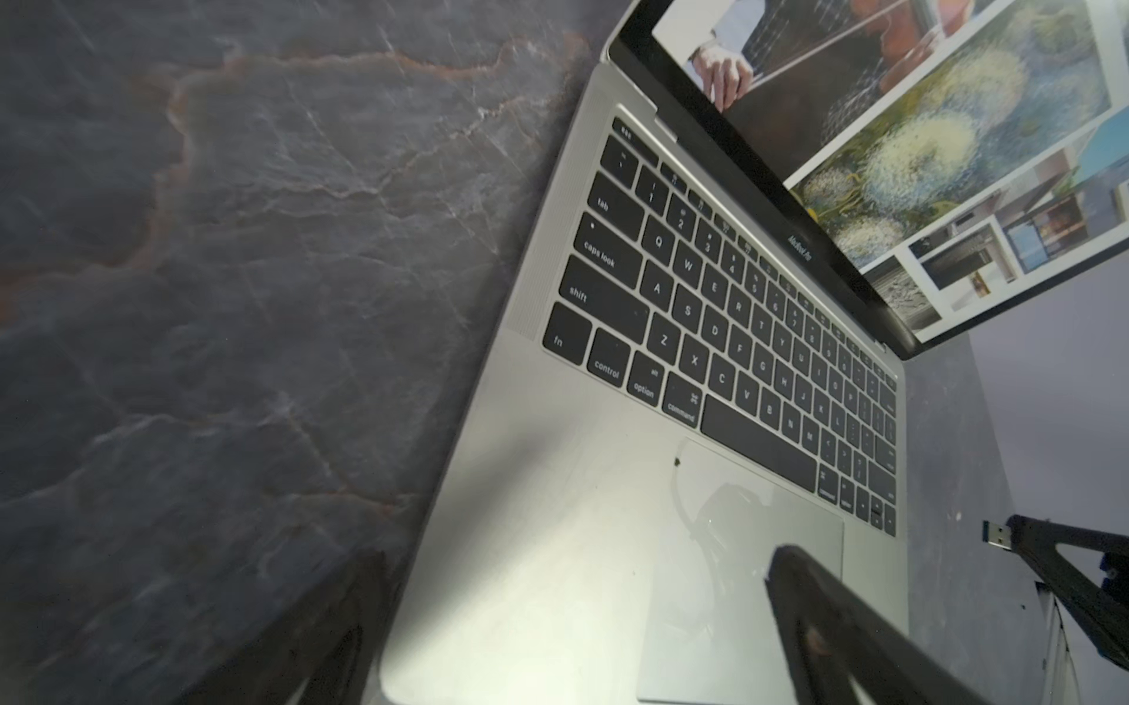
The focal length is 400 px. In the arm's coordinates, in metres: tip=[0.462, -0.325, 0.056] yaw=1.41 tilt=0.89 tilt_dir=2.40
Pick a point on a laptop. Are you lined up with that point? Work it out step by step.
Laptop: at (782, 226)
Spot straight below the gripper: (511, 546)
Gap right in the picture ≈ 0.151 m
Gap up in the picture ≈ 0.140 m
Picture right, in the arm's axes = (cos(yaw), sin(yaw)) = (cos(1.41), sin(1.41)) = (0.160, 0.987)
Picture up, in the arm's axes = (-sin(yaw), cos(yaw)) = (-0.987, 0.160)
Move = gap right × picture right + gap up × picture up = 0.151 × (0.160, 0.987) + 0.140 × (-0.987, 0.160) = (-0.114, 0.171) m
Target = tip + move = (0.462, -0.325) + (-0.114, 0.171) = (0.348, -0.154) m
Distance to move = √((-0.114)² + 0.171²) = 0.206 m
Lined up (within 0.02 m)? 0.206 ≥ 0.02, so no
